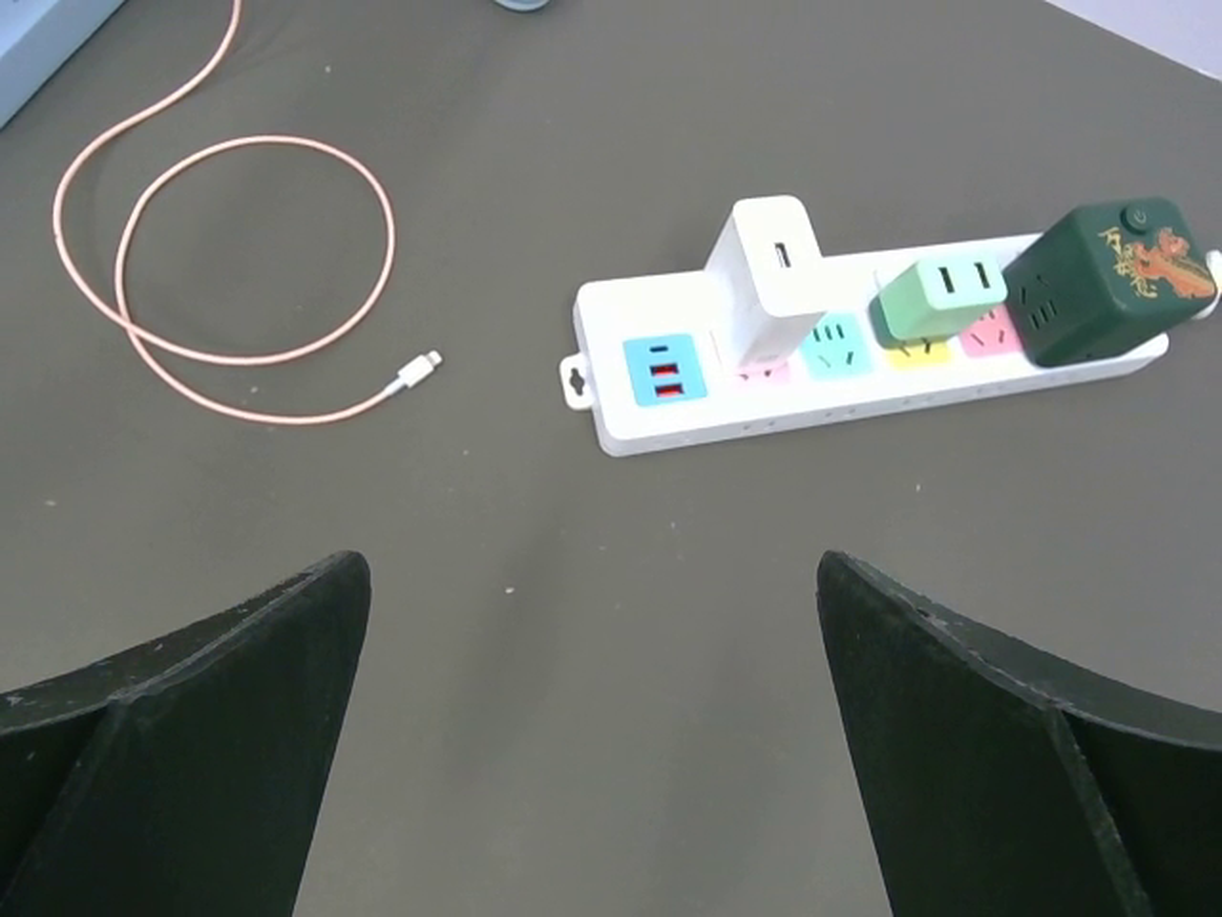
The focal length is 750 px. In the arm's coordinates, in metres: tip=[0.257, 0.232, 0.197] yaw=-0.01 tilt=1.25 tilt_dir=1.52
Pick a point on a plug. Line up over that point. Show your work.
Plug: at (766, 262)
Going straight down, the gripper lands at: (541, 669)
Error right in the image ~ 0.079 m
Error up in the image ~ 0.150 m
Image right, in the arm's axes = (cos(yaw), sin(yaw)) = (cos(-0.01), sin(-0.01)) = (1.000, -0.010)
Image up, in the arm's axes = (-sin(yaw), cos(yaw)) = (0.010, 1.000)
Move = error right * image right + error up * image up = 0.079 * (1.000, -0.010) + 0.150 * (0.010, 1.000) = (0.081, 0.149) m
Target = tip + move = (0.257, 0.232) + (0.081, 0.149) = (0.338, 0.381) m
Length of the move = sqrt(0.081**2 + 0.149**2) = 0.170 m
Lined up before the move (within 0.02 m)? 0.170 >= 0.02, so no
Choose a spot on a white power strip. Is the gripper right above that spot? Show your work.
White power strip: at (842, 377)
Going straight down, the gripper lands at: (541, 669)
Error right in the image ~ 0.135 m
Error up in the image ~ 0.132 m
Image right, in the arm's axes = (cos(yaw), sin(yaw)) = (cos(-0.01), sin(-0.01)) = (1.000, -0.010)
Image up, in the arm's axes = (-sin(yaw), cos(yaw)) = (0.010, 1.000)
Move = error right * image right + error up * image up = 0.135 * (1.000, -0.010) + 0.132 * (0.010, 1.000) = (0.136, 0.131) m
Target = tip + move = (0.257, 0.232) + (0.136, 0.131) = (0.393, 0.363) m
Length of the move = sqrt(0.136**2 + 0.131**2) = 0.189 m
Lined up (within 0.02 m)? 0.189 >= 0.02, so no
